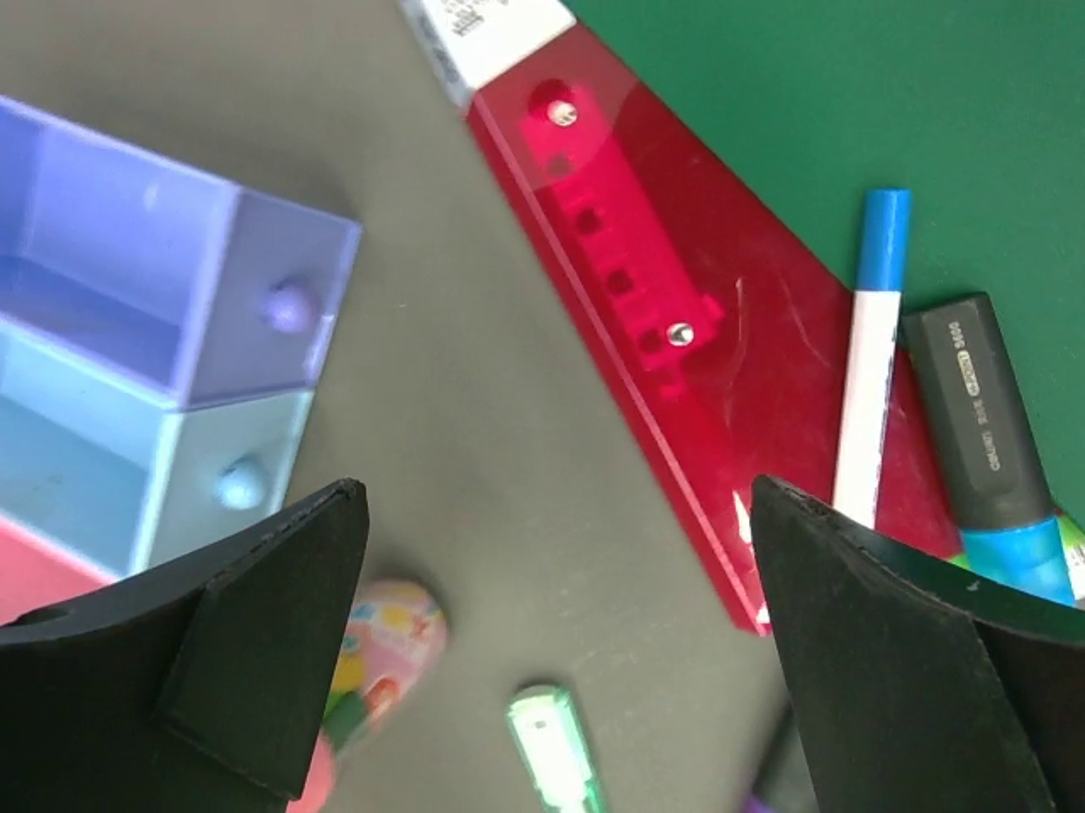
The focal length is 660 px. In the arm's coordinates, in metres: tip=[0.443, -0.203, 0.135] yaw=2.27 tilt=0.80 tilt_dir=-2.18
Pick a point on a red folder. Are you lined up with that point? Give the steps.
Red folder: pixel (678, 390)
Going straight down, the gripper lands at: (630, 429)
Error right in the picture: about 0.019 m
Error up in the picture: about 0.016 m
Picture right, in the arm's axes = (cos(yaw), sin(yaw)) = (cos(2.27), sin(2.27)) = (-0.644, 0.765)
Picture up, in the arm's axes = (-sin(yaw), cos(yaw)) = (-0.765, -0.644)
Move = error right * picture right + error up * picture up = 0.019 * (-0.644, 0.765) + 0.016 * (-0.765, -0.644) = (-0.024, 0.004) m
Target = tip + move = (0.443, -0.203) + (-0.024, 0.004) = (0.419, -0.199) m
Distance to move = sqrt((-0.024)^2 + 0.004^2) = 0.024 m
Lined up (within 0.02 m)? 0.024 >= 0.02, so no
